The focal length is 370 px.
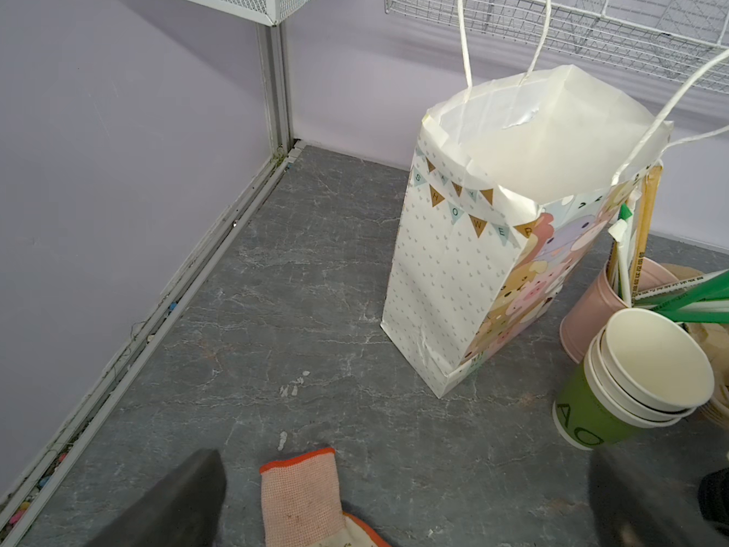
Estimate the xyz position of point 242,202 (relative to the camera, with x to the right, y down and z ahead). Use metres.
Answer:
(-0.195, -0.109, 0.615)

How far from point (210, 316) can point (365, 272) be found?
0.201 metres

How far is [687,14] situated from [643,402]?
482 millimetres

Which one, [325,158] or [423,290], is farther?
[325,158]

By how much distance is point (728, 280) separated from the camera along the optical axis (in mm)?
280

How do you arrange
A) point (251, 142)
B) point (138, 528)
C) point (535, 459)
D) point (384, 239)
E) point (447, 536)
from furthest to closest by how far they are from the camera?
1. point (251, 142)
2. point (384, 239)
3. point (535, 459)
4. point (447, 536)
5. point (138, 528)

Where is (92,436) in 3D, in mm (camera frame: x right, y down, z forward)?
(-256, 144, 378)

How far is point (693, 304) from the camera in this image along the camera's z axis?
33.6 centimetres

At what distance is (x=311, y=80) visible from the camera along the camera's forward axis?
0.654 m

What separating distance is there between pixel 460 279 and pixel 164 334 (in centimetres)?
34.8

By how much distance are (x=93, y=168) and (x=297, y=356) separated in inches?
10.75

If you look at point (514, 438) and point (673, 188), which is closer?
point (514, 438)

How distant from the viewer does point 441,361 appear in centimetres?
37.0

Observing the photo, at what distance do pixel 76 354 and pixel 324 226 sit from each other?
32.3 cm

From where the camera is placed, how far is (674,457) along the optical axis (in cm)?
38.5

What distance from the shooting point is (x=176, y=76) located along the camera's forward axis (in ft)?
1.494

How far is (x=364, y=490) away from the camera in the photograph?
1.172 ft

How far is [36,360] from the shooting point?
0.384m

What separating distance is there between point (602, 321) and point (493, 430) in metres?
0.168

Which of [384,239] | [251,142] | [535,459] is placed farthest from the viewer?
[251,142]

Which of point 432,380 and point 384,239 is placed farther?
point 384,239

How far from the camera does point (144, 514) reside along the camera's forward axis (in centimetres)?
7.6

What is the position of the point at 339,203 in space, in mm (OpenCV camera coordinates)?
(-38, -109, 608)
